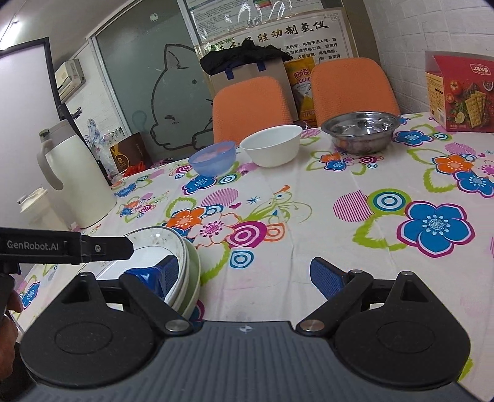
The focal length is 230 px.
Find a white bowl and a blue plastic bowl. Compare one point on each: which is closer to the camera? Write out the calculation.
White bowl: at (271, 147), depth: about 35.2 cm
Blue plastic bowl: at (215, 159), depth: about 40.9 cm
Depths: 35.2 < 40.9
Closer to the camera: white bowl
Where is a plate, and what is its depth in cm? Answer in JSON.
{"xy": [153, 243], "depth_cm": 26.1}
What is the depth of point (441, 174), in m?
0.227
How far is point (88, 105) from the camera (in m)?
1.634
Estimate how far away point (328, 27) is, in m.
0.989
